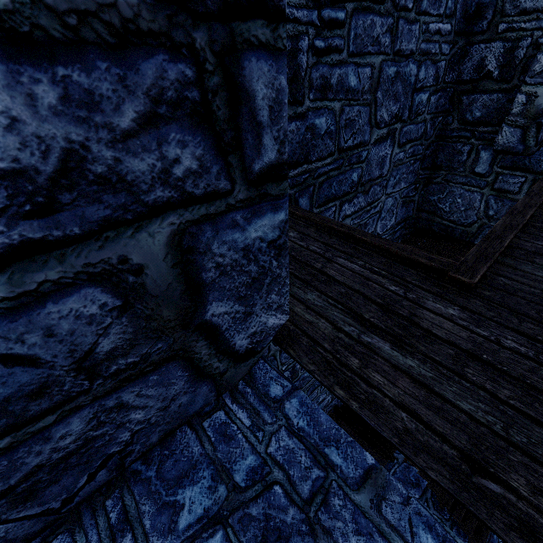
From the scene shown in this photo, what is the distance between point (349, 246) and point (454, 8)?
4.60 metres

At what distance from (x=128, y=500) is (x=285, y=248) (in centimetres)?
121

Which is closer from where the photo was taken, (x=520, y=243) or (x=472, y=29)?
(x=520, y=243)

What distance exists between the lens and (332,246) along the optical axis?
8.32 ft

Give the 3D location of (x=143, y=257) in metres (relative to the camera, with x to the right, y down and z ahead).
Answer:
(-0.38, -0.04, 0.81)

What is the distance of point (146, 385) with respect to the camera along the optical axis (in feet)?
3.35

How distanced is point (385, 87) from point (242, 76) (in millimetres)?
4032

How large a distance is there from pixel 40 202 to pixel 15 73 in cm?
24

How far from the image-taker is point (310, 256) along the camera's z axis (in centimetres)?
239

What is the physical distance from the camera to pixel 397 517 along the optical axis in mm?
1001

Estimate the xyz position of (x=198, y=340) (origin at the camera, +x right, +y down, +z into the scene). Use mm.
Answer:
(-299, 282, 1106)

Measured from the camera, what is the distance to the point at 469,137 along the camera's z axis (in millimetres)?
5203

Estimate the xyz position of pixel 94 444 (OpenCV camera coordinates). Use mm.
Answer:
(-634, 619, 973)

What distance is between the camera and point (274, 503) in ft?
3.43

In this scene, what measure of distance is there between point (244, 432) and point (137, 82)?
1356mm

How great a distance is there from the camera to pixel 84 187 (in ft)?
2.10

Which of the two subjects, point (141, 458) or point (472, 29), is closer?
point (141, 458)

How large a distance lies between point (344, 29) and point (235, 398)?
3741mm

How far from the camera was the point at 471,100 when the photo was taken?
16.3 feet

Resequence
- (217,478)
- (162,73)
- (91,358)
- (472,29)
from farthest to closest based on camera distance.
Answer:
(472,29) > (217,478) > (91,358) > (162,73)

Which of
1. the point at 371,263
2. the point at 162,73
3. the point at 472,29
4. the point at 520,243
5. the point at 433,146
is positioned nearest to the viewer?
the point at 162,73

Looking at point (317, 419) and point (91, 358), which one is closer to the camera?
point (91, 358)

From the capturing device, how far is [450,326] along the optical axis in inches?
67.1
